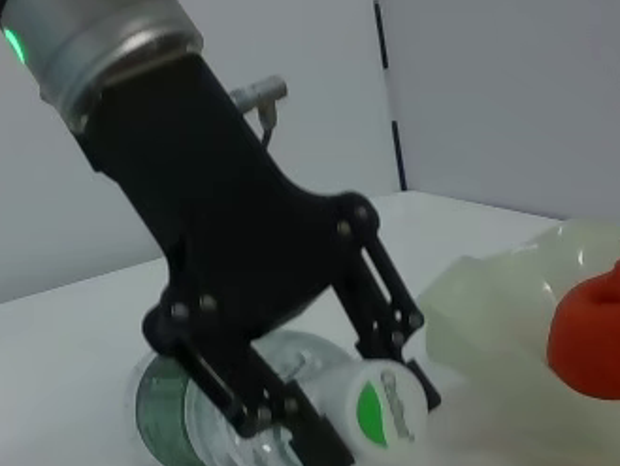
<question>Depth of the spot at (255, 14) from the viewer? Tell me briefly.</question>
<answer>Approximately 906 millimeters.</answer>
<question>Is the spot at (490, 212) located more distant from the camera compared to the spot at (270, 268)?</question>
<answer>Yes</answer>
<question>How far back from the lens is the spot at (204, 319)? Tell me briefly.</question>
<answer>Close to 364 millimeters.</answer>
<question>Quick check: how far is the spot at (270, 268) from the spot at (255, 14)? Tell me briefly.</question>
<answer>Approximately 566 millimeters.</answer>
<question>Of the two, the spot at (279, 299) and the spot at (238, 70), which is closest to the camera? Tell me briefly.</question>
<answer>The spot at (279, 299) is nearer.</answer>
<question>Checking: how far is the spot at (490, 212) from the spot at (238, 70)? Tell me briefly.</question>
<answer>Approximately 228 millimeters.</answer>
